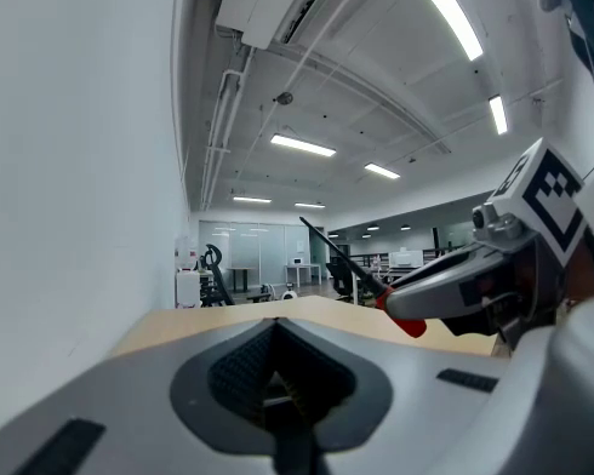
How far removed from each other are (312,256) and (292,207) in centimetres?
161.9

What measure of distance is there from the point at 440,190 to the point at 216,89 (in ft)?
18.83

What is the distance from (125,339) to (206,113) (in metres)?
3.31

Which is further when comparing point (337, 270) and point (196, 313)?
point (337, 270)

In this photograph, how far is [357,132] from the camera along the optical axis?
3.43 m

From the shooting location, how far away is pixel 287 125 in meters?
3.09

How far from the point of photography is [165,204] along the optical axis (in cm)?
121.8

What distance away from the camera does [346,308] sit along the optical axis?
34.01 inches

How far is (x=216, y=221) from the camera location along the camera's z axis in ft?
15.41

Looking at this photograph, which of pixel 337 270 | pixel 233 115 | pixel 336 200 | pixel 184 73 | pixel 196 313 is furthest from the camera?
pixel 336 200

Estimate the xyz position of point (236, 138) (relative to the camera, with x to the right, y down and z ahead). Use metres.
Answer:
(-1.178, -2.019, 3.283)

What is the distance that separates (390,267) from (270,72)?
3.19 meters

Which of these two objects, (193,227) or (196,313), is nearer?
(196,313)

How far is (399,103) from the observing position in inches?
90.66

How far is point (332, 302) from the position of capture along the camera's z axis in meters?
0.99

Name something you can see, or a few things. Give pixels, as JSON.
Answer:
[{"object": "screwdriver", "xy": [404, 322]}]

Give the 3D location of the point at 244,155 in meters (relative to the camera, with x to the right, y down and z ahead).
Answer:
(-1.211, -1.943, 3.948)

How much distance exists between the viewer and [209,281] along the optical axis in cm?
311.6
